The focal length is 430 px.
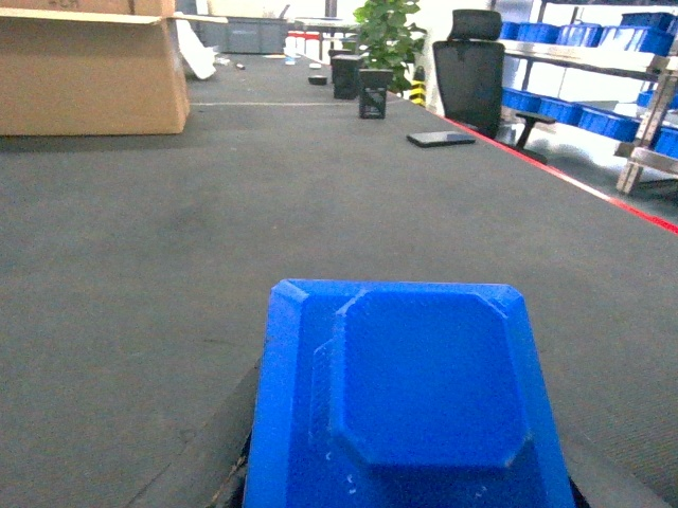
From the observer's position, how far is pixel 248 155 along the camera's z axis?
3.007 feet

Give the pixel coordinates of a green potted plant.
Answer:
(387, 36)

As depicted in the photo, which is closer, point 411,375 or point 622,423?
point 411,375

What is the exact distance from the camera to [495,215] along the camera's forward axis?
2.329ft

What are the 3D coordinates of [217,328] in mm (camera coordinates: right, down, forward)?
(-131, 64, 429)

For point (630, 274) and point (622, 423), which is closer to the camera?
point (622, 423)

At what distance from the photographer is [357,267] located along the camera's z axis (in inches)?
21.36

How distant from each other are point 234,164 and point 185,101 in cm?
43.4

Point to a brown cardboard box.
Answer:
(90,69)

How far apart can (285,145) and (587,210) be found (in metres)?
0.641

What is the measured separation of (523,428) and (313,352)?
3.3 cm

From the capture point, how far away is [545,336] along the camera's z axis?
17.32 inches

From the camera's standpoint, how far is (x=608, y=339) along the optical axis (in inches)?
17.38

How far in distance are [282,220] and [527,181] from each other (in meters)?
0.519

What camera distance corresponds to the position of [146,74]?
93.1cm

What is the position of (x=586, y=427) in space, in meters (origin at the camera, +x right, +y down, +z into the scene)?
(0.192, 0.131, 0.345)

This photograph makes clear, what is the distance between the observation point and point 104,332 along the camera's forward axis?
1.359 ft

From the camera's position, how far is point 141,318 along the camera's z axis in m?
0.436

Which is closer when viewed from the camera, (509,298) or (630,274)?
(509,298)
